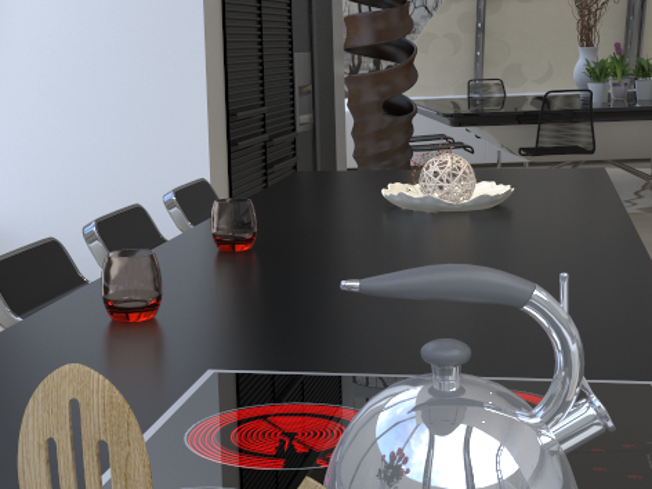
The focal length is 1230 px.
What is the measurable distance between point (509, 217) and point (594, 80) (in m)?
7.21

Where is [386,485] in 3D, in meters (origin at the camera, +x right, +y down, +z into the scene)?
(0.05, 0.19, 0.99)

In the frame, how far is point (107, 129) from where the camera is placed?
15.5ft

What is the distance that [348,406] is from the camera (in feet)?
4.69

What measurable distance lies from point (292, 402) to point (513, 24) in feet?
37.7

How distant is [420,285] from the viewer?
40.5 inches

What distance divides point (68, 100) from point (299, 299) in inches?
116

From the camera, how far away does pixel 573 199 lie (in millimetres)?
3220

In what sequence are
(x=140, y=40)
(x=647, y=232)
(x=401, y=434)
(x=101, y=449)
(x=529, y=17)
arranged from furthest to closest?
(x=529, y=17) → (x=647, y=232) → (x=140, y=40) → (x=101, y=449) → (x=401, y=434)

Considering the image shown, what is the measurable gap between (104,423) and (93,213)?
4.43 m

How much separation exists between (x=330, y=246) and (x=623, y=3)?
10635 mm

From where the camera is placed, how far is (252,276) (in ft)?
7.41

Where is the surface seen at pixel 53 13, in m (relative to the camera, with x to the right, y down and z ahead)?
(-1.07, -0.91, 4.71)

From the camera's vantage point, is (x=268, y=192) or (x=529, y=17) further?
(x=529, y=17)

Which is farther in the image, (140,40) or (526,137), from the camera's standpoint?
(526,137)

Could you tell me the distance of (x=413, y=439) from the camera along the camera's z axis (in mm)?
996

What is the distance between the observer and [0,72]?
4788 millimetres

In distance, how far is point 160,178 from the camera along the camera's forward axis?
4727 millimetres

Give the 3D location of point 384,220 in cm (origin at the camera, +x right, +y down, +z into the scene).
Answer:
(14, -6, 294)

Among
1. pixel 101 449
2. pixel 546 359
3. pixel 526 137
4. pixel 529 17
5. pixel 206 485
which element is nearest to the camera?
pixel 206 485

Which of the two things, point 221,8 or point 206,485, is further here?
point 221,8

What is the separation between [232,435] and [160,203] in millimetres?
3477

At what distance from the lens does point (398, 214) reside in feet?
9.92
